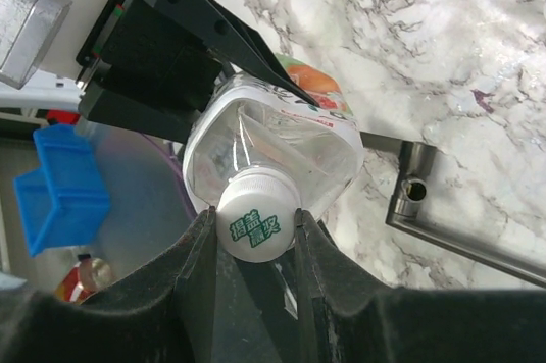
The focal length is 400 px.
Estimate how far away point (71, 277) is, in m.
0.763
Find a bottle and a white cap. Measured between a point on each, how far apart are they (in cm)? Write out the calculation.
Bottle: at (267, 153), depth ≈ 18.9 cm
White cap: at (260, 199), depth ≈ 14.9 cm
Offset across the image ≈ 1.8 cm
Depth offset = 18.9 − 14.9 = 4.0 cm
Distance = √(offset across the image² + depth offset²) = √(1.8² + 4.0²) = 4.4 cm
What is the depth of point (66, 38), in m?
0.202
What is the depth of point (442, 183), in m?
0.374
